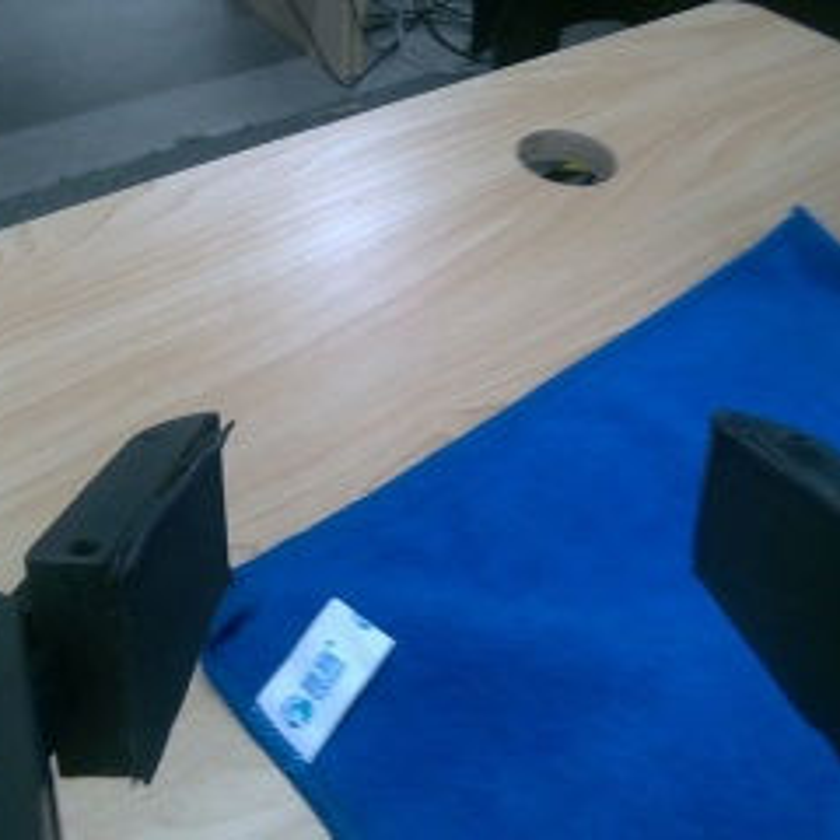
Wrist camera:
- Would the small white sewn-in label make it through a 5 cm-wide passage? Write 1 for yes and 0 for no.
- 1
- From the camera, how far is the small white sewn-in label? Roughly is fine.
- roughly 20 cm
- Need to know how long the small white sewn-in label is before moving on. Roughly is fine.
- roughly 4 cm
